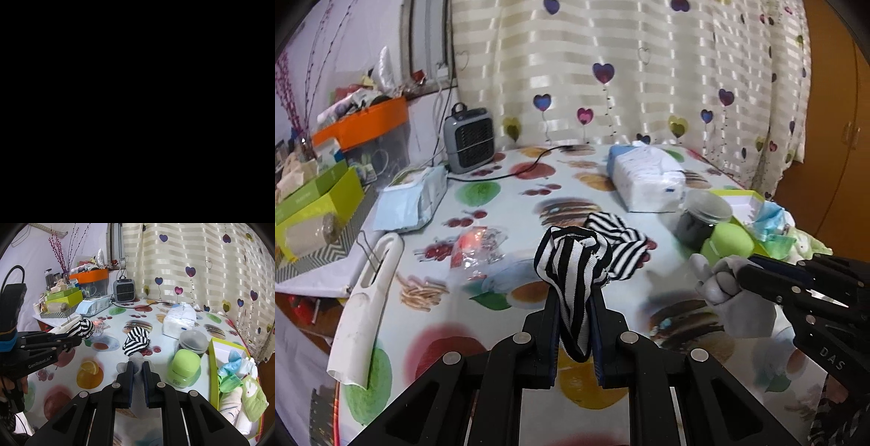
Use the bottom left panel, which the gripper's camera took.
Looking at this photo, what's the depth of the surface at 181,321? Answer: 10.4 inches.
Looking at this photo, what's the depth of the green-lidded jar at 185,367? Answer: 5.8 inches.
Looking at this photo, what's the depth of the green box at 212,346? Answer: 8.7 inches.
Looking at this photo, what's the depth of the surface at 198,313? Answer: 18.3 inches.
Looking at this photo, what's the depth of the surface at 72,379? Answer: 7.5 inches.
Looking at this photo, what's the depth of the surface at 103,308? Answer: 18.7 inches.
